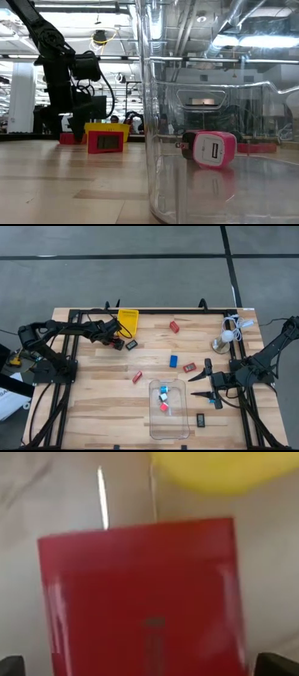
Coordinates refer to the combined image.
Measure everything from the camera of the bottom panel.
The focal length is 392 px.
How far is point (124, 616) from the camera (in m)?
0.087
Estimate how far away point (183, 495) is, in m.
0.113
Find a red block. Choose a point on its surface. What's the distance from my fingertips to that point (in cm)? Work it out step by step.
Where the fingertips would meet: at (146, 671), depth ~ 11.0 cm
Red block: at (144, 642), depth ~ 8.8 cm
Ahead = object depth - fingertip depth = 8.8 - 11.0 = -2.2 cm
Right of the fingertips ~ -0.2 cm
Down from the fingertips ~ -1.0 cm
Distance = sqrt(ahead**2 + right**2 + down**2) = sqrt((-2.2)**2 + (-0.2)**2 + (-1.0)**2) = 2.4 cm
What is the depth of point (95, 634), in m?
0.088
